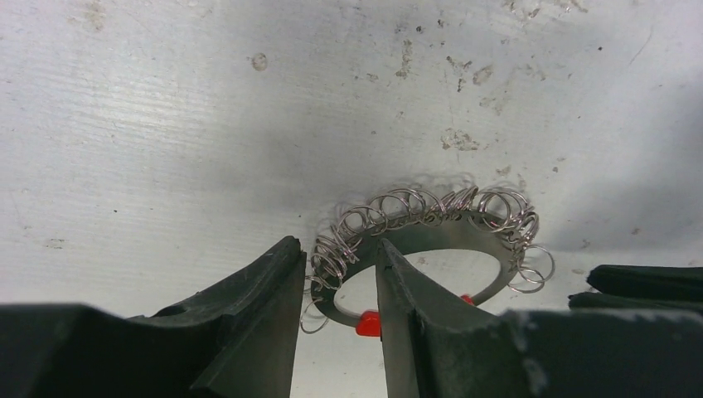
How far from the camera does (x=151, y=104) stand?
144 mm

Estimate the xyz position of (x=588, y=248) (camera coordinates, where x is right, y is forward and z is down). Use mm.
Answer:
(160, 238, 30)

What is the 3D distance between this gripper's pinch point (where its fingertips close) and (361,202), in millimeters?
42

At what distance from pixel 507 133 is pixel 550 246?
0.093m

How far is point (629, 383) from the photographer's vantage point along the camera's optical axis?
0.094 ft

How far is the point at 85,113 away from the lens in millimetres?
141

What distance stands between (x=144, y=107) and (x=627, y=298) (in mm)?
242

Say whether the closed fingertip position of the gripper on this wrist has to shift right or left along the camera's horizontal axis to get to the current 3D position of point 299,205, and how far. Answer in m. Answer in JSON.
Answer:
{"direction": "left", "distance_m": 0.020}

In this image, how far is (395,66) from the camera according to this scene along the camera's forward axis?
0.156 m

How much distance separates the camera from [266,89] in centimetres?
15.0

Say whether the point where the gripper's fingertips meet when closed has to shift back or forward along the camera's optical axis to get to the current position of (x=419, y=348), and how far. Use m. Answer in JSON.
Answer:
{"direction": "back", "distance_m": 0.096}

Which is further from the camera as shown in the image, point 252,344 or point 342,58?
point 342,58

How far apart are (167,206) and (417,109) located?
0.412 ft

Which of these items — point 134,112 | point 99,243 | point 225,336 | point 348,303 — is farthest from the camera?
point 348,303

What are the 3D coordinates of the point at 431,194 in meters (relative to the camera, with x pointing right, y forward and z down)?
(0.044, 0.192, -0.005)

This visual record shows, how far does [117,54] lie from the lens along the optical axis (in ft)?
0.437

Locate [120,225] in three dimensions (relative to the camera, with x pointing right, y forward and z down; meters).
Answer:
(-0.107, 0.167, 0.011)

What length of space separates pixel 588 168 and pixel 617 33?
0.234 feet

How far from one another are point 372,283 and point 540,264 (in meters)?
0.114

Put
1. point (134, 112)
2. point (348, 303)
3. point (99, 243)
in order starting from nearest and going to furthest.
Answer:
point (134, 112) → point (99, 243) → point (348, 303)

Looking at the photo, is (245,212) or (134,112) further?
(245,212)

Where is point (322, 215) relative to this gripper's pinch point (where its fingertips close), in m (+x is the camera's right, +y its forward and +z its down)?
(-0.009, 0.036, -0.011)

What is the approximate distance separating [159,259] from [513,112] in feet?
0.630

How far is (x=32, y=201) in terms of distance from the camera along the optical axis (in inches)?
6.05

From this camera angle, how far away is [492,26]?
0.155 m

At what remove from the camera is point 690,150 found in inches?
8.39
